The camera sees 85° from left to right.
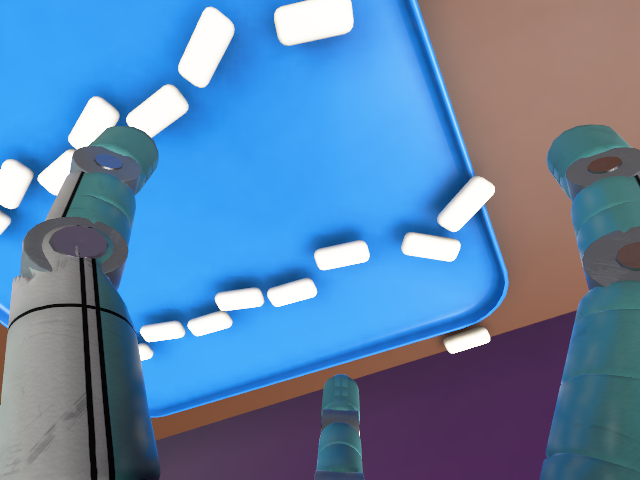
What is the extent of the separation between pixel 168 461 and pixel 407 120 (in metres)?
1.105

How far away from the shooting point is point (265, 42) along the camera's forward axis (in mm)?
268

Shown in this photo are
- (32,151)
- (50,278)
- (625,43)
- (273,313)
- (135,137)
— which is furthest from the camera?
(273,313)

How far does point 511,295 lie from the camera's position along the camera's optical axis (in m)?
0.395

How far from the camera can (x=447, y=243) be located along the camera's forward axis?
322mm

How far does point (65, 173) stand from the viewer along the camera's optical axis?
307 millimetres

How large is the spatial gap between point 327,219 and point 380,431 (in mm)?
558

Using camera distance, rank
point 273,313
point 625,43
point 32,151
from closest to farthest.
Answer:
point 625,43
point 32,151
point 273,313

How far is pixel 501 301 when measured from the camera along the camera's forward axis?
14.58 inches

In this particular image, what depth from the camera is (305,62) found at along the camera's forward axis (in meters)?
0.274

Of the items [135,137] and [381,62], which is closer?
[135,137]

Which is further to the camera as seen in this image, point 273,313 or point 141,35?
point 273,313

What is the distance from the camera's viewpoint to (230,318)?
40.3 centimetres

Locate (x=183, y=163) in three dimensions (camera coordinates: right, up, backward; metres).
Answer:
(-0.128, 0.072, -0.327)

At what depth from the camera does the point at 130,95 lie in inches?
11.67

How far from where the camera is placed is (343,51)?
0.880ft

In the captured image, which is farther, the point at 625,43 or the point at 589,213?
the point at 625,43

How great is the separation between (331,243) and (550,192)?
0.213 metres

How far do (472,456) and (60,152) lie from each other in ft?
2.373

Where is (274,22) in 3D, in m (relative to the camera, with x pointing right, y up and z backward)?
(-0.032, 0.151, -0.241)

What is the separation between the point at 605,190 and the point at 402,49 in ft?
0.753

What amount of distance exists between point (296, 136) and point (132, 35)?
0.148m

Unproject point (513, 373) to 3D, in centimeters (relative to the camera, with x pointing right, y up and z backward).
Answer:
(36.6, -25.2, -65.7)
